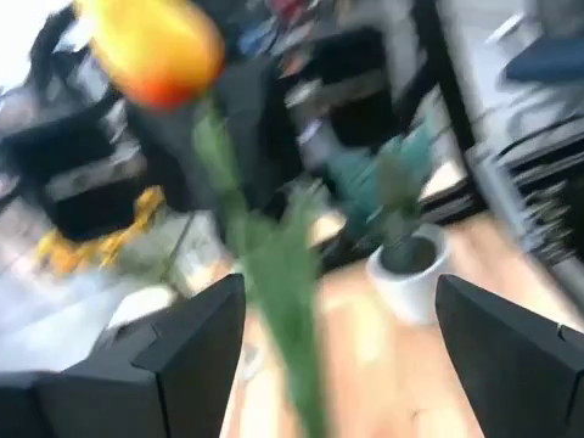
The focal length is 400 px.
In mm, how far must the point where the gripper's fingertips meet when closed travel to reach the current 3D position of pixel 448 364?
358

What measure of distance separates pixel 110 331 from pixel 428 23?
0.777 m

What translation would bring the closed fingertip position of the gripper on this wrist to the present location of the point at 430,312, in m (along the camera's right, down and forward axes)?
(0.146, 0.088, 0.340)

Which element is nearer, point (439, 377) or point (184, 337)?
point (184, 337)

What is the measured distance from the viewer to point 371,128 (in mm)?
214

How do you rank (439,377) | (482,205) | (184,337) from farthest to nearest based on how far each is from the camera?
(482,205) > (439,377) > (184,337)

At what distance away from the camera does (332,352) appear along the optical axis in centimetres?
49.4

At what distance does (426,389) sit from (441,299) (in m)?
0.345

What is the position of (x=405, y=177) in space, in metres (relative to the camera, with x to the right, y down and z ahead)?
(0.106, -0.039, 0.365)

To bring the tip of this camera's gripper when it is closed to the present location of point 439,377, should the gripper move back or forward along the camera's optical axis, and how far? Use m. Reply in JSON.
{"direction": "forward", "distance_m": 0.290}

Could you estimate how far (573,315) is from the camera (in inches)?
14.87

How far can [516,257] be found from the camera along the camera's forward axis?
471mm

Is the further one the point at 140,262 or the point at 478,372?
the point at 140,262

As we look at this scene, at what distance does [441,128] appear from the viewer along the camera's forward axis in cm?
48.4

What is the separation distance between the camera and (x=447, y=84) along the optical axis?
45.4cm

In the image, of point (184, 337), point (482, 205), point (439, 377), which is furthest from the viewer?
point (482, 205)

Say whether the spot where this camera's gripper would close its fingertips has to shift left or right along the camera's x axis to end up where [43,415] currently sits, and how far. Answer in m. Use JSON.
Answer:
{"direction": "left", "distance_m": 0.037}

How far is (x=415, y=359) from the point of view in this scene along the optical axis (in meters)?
0.430

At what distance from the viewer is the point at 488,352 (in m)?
0.079

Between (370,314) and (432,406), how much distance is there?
0.501 feet

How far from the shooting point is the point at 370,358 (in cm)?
46.0

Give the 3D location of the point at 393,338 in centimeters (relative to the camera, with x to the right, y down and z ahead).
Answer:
(12.2, 14.4, 46.7)

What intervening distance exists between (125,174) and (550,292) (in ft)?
1.417

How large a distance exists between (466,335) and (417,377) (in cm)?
36.5

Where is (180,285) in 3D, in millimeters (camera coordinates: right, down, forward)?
(-137, 82, 489)

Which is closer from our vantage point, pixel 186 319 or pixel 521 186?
pixel 186 319

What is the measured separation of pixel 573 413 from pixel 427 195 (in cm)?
60.7
